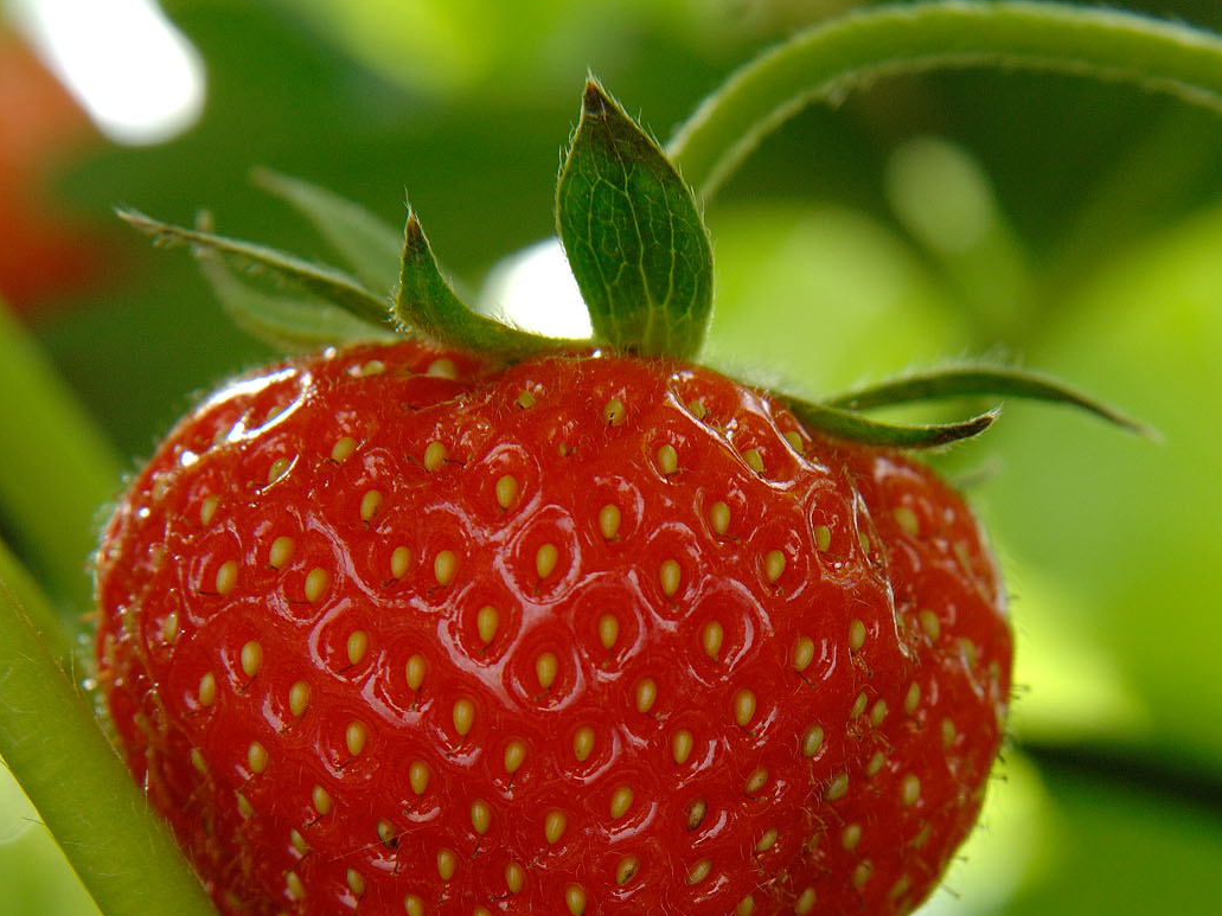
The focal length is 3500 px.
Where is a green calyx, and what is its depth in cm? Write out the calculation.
Position in the image: (608, 268)
Endpoints: (121, 215), (1143, 428)
Size in the image = √((1143 − 121)² + (428 − 215)²) = 1044 px
Physical size ≈ 3.7 cm
Depth = focal length × physical size ÷ size in the image = 3500 × 3.7 ÷ 1044 = 12.4 cm
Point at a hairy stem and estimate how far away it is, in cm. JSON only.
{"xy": [974, 47], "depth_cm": 11.7}
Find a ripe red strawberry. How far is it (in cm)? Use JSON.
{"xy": [550, 698], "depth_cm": 11.9}
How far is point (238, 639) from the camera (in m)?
0.120
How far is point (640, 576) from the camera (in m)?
0.120
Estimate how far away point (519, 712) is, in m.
0.119
